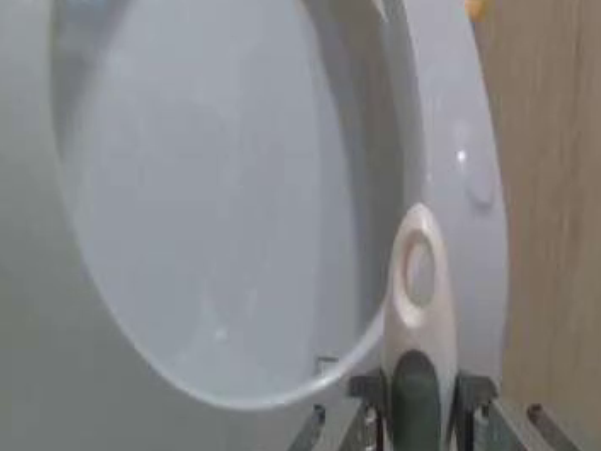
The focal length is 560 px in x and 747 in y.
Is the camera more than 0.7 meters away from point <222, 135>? no
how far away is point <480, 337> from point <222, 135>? about 0.190 meters
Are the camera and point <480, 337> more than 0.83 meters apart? no
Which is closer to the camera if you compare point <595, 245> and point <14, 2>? point <14, 2>
